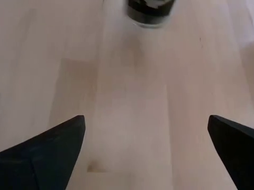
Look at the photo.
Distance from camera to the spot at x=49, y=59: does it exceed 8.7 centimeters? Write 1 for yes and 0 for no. 1
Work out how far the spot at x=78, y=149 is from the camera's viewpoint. About 10 centimeters.
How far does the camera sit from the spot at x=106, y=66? About 22 centimeters from the camera.
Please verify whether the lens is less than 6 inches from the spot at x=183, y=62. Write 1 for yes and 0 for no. 0
